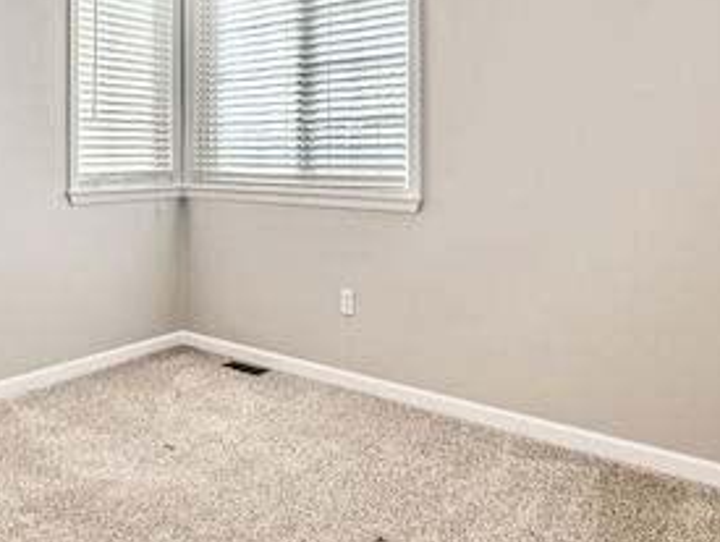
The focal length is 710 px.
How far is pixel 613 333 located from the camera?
2.97 meters

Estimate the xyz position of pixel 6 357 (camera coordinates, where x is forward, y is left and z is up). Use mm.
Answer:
(3236, 1674, -406)

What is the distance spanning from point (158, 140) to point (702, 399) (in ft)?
9.18

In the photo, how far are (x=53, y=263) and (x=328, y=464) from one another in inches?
65.8

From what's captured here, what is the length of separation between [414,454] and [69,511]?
1300mm

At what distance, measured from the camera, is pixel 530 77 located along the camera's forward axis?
2967 mm

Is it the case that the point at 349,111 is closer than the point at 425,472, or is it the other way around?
the point at 425,472

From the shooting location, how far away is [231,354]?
4.04m

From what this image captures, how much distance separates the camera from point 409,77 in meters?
3.22

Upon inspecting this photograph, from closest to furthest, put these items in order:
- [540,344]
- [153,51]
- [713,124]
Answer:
[713,124], [540,344], [153,51]

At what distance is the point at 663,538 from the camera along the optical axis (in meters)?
2.48

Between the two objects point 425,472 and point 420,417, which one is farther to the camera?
point 420,417

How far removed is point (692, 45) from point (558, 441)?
62.3 inches

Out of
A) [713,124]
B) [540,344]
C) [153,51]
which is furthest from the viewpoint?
[153,51]

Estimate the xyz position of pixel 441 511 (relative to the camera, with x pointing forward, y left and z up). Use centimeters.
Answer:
(254, -23, -75)

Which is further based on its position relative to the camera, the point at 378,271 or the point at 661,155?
the point at 378,271

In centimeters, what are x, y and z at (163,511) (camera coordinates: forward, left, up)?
(239, 65, -76)

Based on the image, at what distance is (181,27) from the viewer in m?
3.93

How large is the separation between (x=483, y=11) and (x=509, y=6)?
0.11m

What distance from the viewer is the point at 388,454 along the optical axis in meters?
2.95

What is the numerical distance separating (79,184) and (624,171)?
2.48 meters

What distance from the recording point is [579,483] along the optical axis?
2821 mm

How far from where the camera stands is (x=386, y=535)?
2368 mm
